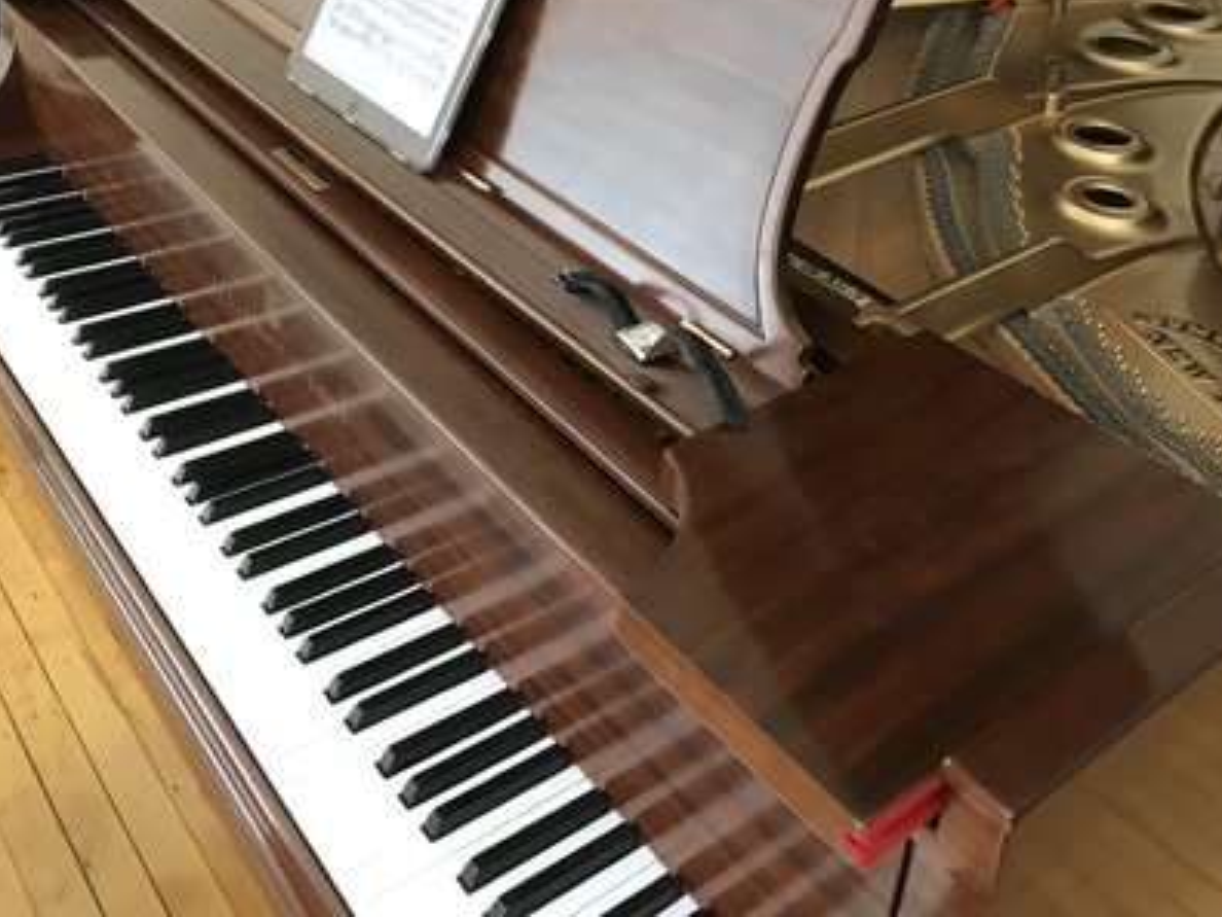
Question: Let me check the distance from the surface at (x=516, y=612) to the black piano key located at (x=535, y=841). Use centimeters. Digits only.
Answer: 12.6

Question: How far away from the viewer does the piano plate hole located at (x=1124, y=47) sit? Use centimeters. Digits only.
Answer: 186.1

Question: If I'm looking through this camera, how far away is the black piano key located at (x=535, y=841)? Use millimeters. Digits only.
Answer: 1146

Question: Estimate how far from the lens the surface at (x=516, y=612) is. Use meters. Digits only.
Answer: 1.185

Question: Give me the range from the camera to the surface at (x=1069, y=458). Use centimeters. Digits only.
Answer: 110.4

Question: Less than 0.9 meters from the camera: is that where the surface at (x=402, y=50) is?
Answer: no

